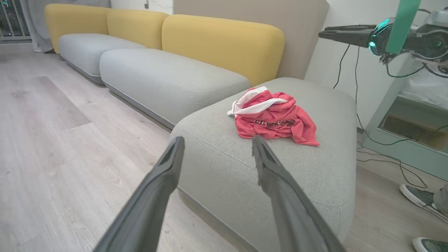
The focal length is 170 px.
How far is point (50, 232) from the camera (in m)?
0.523
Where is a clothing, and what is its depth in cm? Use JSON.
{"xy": [277, 119], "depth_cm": 47.8}
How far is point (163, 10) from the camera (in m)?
2.025
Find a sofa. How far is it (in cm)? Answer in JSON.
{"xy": [224, 45], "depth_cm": 132.5}
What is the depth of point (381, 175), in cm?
100.1
